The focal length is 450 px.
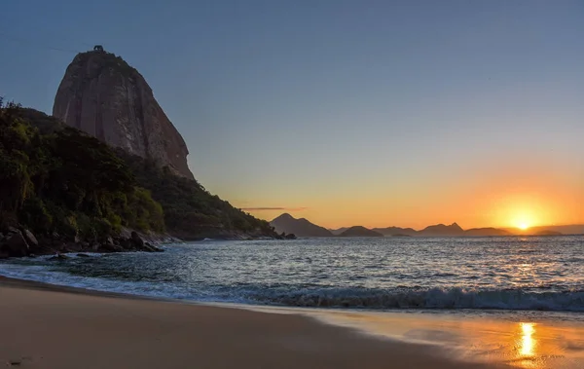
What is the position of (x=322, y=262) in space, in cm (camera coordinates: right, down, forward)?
(217, 551, 3161)

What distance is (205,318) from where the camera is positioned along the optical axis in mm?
8750

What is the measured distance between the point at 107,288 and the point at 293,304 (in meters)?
6.81

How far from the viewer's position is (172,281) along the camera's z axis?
17828mm

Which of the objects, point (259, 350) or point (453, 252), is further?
point (453, 252)

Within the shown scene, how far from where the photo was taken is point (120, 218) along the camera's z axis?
63938mm

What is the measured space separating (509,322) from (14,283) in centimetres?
1478

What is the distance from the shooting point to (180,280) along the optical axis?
1820 cm

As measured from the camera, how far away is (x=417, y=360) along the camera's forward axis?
5797 millimetres

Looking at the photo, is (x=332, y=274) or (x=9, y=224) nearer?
(x=332, y=274)

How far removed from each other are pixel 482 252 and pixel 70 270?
40453 millimetres

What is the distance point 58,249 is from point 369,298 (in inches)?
1340

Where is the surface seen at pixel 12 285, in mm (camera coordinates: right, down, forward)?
(-8720, 3154, 13914)

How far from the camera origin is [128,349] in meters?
6.02

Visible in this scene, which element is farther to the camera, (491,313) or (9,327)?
(491,313)

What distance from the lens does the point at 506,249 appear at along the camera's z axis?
187 feet

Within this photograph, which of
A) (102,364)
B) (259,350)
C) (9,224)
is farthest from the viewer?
(9,224)

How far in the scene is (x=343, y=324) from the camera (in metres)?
8.58

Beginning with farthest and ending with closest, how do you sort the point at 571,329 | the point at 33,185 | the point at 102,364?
the point at 33,185 → the point at 571,329 → the point at 102,364

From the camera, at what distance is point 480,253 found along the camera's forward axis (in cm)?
4503

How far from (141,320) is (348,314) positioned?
14.9ft

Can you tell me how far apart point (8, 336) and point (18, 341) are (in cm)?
41

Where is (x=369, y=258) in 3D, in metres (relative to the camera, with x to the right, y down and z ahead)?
(6.36, 6.08, 36.69)
